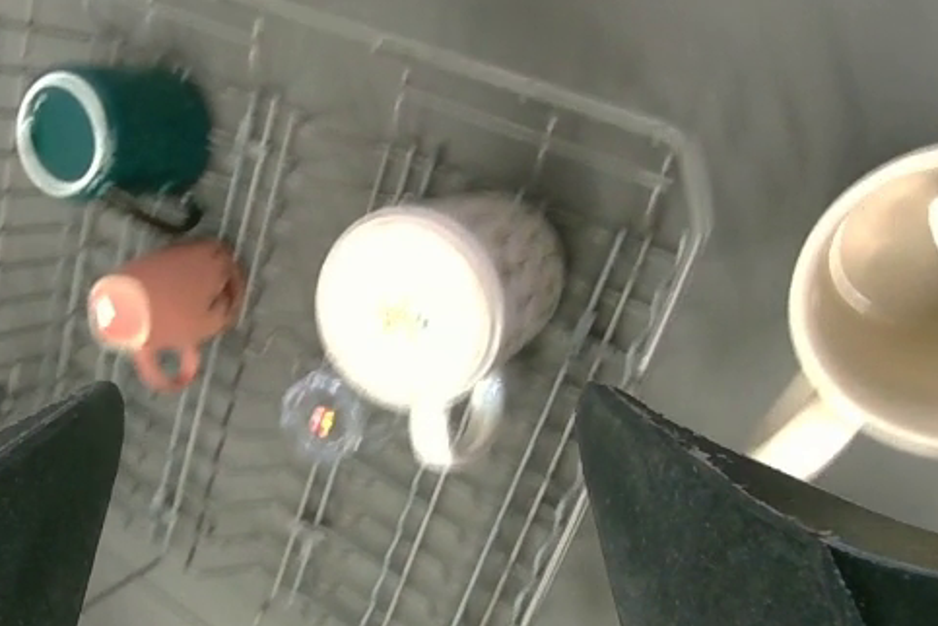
Would a block dropped immediately to the image-left of the teal mug at (115, 133) crowd the space between the teal mug at (115, 133) and the cream mug at (902, 298)?
Answer:
No
With scissors working up from the picture's bottom, which of the cream mug at (902, 298) or the teal mug at (115, 133) do they reach first?
Answer:
The cream mug
Which is nearer to bumping into the top border of the picture: the cream mug at (902, 298) or the teal mug at (115, 133)?
Answer:
The teal mug
If this image were projected onto a see-through screen, is the cream mug at (902, 298) on the right or left for viewers behind the screen?
Answer:
Left
